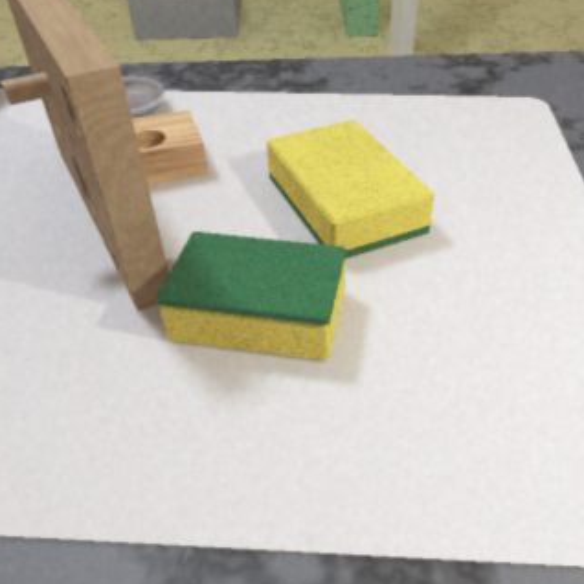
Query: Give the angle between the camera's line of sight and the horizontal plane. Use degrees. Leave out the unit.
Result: 42
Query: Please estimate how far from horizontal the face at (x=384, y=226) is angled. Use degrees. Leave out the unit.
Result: 89
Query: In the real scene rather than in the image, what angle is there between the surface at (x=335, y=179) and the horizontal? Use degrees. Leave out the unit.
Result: 0
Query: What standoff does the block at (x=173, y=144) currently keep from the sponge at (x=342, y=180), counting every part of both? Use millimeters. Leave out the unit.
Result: 47
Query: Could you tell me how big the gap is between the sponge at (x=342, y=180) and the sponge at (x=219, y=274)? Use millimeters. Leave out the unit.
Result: 24
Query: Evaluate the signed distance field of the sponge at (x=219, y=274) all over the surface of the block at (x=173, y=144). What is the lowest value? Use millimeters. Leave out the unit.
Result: 113
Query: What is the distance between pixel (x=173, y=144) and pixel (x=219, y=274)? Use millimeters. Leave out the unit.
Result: 162
